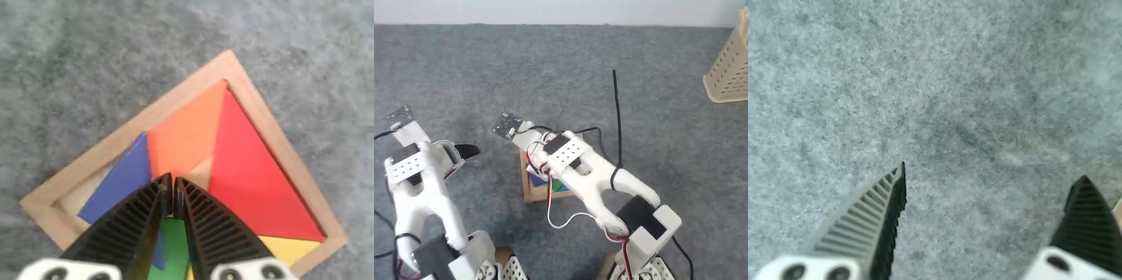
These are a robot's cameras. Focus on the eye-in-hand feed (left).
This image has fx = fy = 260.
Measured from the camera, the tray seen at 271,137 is 13.0 cm away.
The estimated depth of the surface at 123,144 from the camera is 12.6 cm.
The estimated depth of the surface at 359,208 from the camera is 15.1 cm.
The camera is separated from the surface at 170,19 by 12.5 cm.
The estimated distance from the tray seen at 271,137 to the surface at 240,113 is 2.1 cm.
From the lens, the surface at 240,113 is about 12.6 cm away.
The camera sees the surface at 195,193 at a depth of 11.2 cm.
